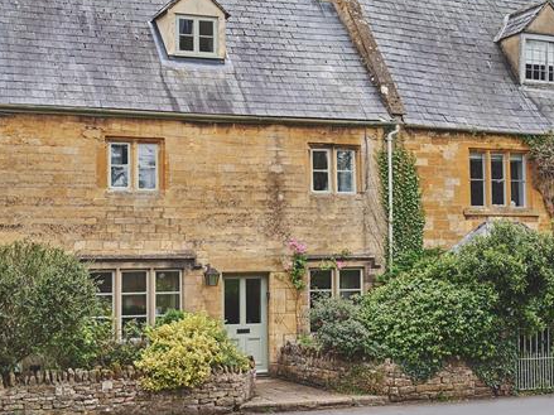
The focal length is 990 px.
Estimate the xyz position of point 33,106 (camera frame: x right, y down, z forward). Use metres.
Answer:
(-4.98, -2.06, 20.24)

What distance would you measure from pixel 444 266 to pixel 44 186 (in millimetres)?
8404

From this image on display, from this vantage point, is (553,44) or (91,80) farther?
(553,44)

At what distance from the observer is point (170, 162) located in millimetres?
21400

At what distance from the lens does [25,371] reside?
54.2ft

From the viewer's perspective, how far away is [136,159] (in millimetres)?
21253

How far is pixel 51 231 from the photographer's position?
20391 millimetres

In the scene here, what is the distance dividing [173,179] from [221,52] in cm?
362

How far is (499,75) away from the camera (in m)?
26.0

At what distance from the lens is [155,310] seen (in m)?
21.3

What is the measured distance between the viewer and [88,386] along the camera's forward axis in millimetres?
16464

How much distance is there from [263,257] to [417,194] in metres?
4.06

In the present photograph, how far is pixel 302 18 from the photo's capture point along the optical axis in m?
25.5

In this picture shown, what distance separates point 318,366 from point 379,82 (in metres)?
7.42

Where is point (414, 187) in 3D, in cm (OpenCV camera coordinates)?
(324, -47, 2319)

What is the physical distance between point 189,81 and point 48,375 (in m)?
8.46

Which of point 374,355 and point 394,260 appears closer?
point 374,355

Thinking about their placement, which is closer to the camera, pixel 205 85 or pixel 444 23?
pixel 205 85

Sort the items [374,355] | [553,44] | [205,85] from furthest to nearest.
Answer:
[553,44]
[205,85]
[374,355]

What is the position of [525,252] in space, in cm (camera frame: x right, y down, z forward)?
(482, 88, 1912)

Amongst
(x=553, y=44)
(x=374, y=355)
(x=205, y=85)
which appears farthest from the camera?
(x=553, y=44)

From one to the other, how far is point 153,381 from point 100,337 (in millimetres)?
1529

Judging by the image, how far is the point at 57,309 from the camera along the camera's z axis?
52.8 feet
